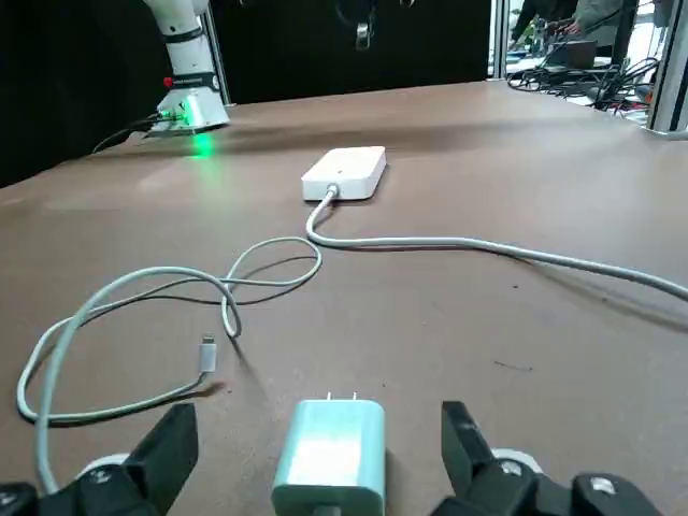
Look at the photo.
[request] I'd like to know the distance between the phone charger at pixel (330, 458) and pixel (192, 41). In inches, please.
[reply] roughly 47.4 inches
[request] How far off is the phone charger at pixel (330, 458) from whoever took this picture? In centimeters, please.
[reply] roughly 16.1 centimeters
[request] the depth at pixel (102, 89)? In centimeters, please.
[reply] roughly 105.3 centimeters
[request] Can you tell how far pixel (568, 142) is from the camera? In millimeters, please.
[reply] roughly 668 millimeters
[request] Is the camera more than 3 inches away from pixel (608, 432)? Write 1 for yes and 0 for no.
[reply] 1
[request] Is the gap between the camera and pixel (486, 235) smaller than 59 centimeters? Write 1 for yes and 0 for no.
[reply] 1
